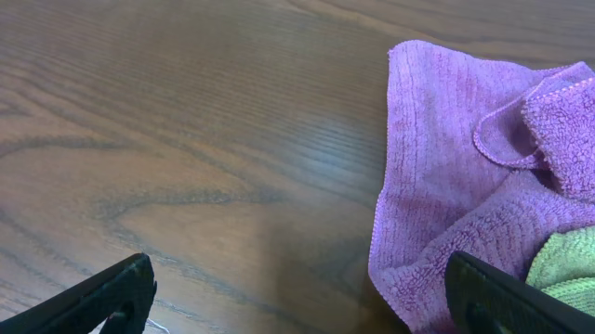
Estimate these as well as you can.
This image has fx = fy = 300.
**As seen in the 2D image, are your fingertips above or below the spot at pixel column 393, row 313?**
above

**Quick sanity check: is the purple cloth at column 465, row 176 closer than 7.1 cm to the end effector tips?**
no

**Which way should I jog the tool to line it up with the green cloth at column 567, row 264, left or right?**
right

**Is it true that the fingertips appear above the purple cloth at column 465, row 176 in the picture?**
no

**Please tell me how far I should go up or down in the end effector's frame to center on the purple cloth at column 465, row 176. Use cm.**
2.0 cm down

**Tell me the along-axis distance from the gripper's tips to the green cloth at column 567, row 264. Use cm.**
4.9 cm

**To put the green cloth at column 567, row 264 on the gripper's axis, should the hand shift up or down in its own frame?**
down

